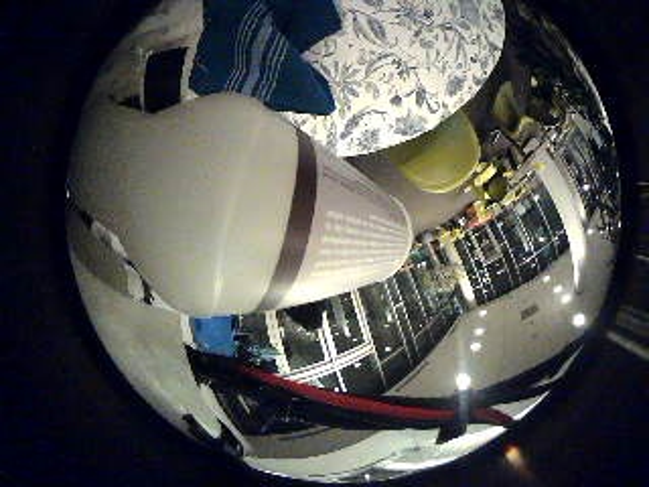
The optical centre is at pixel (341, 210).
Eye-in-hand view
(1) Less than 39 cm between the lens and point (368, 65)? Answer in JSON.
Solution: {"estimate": true}
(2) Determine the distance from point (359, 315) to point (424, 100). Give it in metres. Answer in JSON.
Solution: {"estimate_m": 4.314}
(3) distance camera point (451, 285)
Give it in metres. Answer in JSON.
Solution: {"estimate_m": 3.628}
